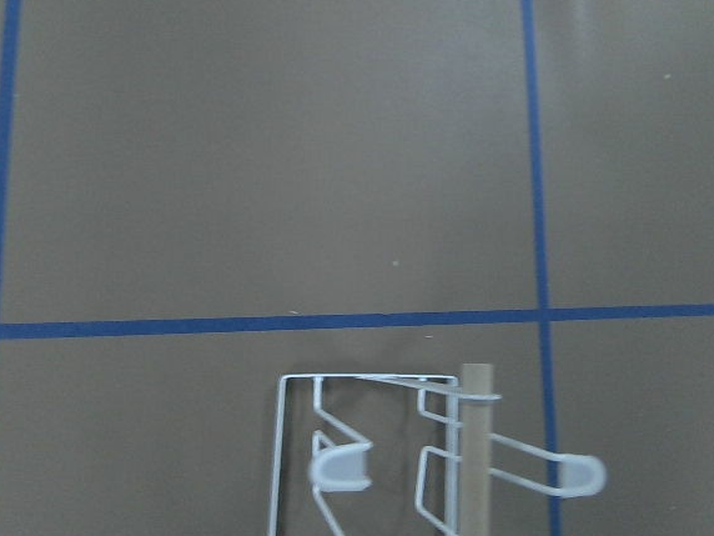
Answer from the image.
Report the depth value at the spot at <268, 382>. Answer: 409 millimeters.
Please identify which of the spot at <635, 143> and the spot at <204, 178> is nearest the camera. Answer: The spot at <204, 178>.
distance camera the spot at <427, 319> Answer: 447 millimeters.
Checking: how far is the spot at <288, 196> from the spot at <21, 41>? Answer: 212 millimeters.
Need depth of the spot at <21, 41> from the camera. Answer: 396 millimeters.
The spot at <601, 258> is how far from the camera? Answer: 494 millimeters.
Tell me the distance from the viewpoint to the spot at <288, 196>. Answer: 431 millimeters.
If I drew a straight line from the spot at <601, 258> to the spot at <204, 178>, how long would it be? Answer: 331 millimeters.
